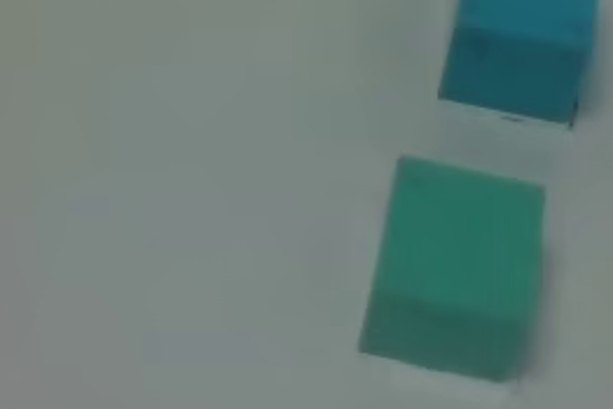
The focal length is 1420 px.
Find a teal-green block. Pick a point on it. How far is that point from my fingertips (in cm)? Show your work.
Where the fingertips would meet: pixel (327, 384), depth ≈ 12.0 cm
Teal-green block: pixel (457, 267), depth ≈ 34.9 cm
Forward = object depth − fingertip depth = 34.9 − 12.0 = 22.9 cm
Right of the fingertips ≈ 3.7 cm
Down from the fingertips ≈ 2.8 cm
Straight-line distance = √(forward² + right² + down²) = √(22.9² + 3.7² + 2.8²) = 23.4 cm
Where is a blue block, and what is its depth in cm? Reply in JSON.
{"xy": [527, 22], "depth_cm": 39.6}
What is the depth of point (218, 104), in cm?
41.5
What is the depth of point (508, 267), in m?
0.350
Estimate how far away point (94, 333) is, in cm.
36.6
